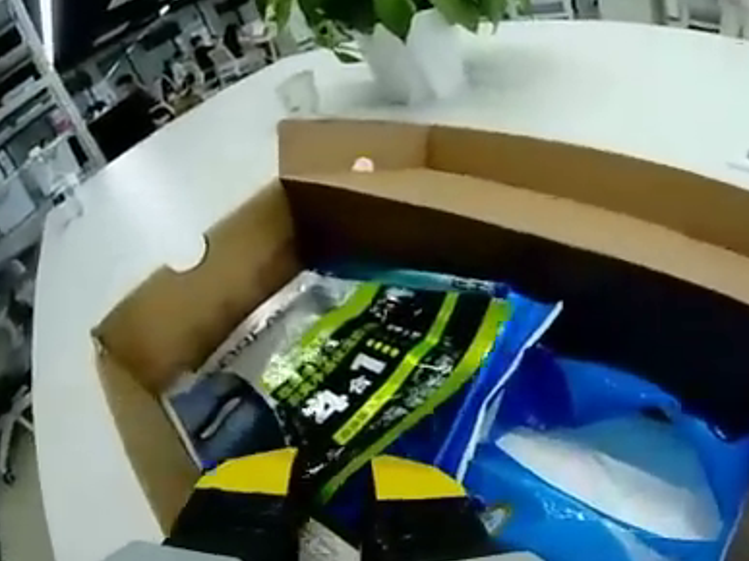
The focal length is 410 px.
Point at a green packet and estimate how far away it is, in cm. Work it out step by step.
Location: (389, 354)
Edge pixels: (290, 435), (464, 292)
Size in the image = sqrt((464 - 290)^2 + (435 - 292)^2) = 225 px
True size: about 8.5 cm
Depth = focal length * true size / size in the image = 410 * 8.5 / 225 = 15.5 cm
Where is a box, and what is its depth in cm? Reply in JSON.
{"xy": [678, 267], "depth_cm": 9.4}
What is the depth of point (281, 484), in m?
0.09
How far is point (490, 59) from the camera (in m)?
0.62
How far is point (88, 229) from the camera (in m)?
0.74
